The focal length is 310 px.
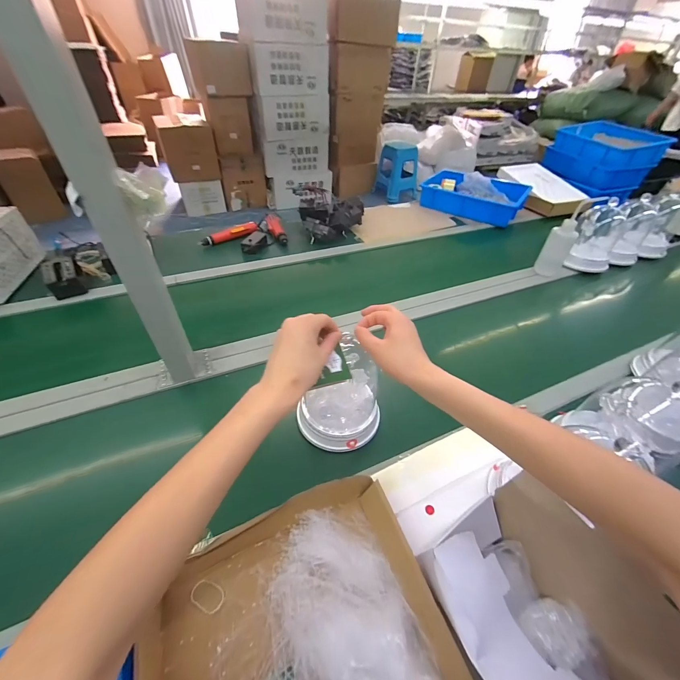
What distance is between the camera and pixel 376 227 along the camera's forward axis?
48.24 inches

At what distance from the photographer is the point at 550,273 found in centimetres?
100.7

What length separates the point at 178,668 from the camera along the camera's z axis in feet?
1.11

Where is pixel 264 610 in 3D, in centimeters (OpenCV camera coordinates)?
(-9.0, 32.2, 36.3)

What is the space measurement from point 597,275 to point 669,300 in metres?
0.69

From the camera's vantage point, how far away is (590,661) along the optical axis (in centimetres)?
30.9

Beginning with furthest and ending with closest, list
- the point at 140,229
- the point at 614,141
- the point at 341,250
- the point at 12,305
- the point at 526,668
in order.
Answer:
1. the point at 614,141
2. the point at 341,250
3. the point at 12,305
4. the point at 140,229
5. the point at 526,668

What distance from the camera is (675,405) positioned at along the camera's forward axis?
1.716 ft

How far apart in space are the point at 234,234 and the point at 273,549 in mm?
960

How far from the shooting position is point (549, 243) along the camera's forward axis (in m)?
0.96

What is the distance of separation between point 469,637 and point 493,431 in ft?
0.69

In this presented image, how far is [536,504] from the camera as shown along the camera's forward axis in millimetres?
362

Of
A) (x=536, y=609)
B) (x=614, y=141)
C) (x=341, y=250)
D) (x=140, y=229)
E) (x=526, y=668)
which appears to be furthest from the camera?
(x=614, y=141)

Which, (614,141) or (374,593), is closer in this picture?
(374,593)

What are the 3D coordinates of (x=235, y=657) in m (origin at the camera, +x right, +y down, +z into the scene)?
(-0.117, 0.355, 0.342)

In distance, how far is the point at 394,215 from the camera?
1.25 m

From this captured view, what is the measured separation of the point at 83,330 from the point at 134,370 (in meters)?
0.65

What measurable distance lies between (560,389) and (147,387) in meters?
1.01

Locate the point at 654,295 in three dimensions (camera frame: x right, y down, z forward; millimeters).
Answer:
(1405, -197, 1363)

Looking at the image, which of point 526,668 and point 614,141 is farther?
point 614,141

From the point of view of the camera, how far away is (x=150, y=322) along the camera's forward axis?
1.670 ft

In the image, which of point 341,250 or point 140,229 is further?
point 341,250
